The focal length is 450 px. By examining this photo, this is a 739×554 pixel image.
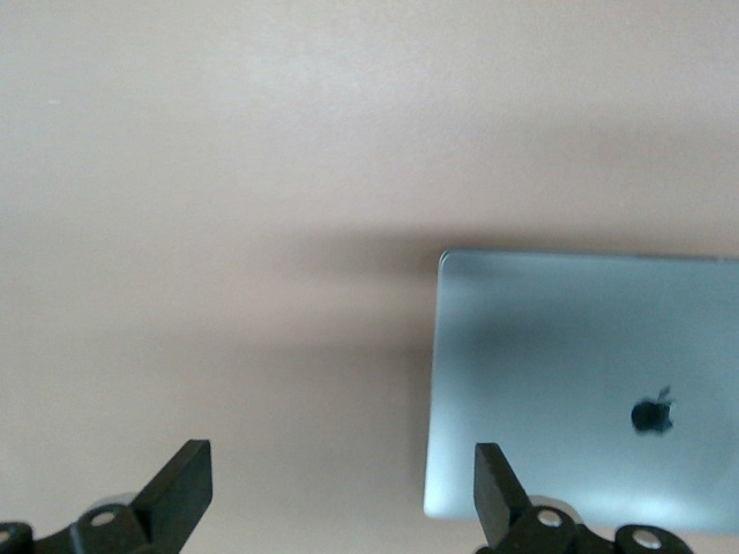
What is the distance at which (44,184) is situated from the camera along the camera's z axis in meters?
0.298

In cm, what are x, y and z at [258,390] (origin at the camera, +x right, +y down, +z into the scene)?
(-8.5, 8.1, 33.1)

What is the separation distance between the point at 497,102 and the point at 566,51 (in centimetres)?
4.8

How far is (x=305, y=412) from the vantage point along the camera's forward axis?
0.334m

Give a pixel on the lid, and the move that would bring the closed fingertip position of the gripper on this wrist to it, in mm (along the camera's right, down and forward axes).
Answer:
[577,392], offset (154, 15, 148)

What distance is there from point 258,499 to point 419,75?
0.334 metres

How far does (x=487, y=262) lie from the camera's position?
0.957 ft

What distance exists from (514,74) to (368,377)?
0.220 m

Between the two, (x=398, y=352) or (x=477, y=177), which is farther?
(x=398, y=352)

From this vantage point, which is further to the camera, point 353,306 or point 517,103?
point 353,306

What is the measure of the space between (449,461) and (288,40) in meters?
0.306

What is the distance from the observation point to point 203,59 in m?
0.272

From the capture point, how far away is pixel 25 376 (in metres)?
0.339

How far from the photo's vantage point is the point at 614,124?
0.270 metres

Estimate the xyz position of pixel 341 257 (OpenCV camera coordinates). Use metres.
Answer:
(-0.021, -0.016, 0.301)

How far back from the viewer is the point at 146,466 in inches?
13.97

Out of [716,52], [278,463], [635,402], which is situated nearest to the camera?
[716,52]

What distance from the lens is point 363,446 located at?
0.339m
